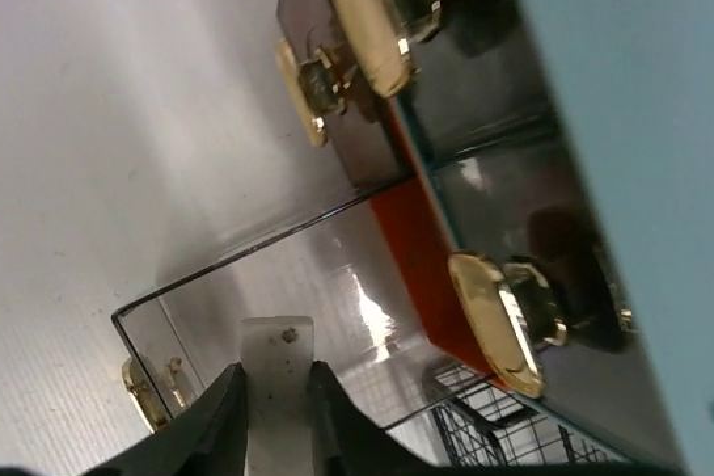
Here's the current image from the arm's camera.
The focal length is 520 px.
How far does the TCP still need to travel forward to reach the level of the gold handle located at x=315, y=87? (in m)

Approx. 0.090 m.

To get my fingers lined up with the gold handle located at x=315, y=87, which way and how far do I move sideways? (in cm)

Estimate: 1.1 cm to the right.

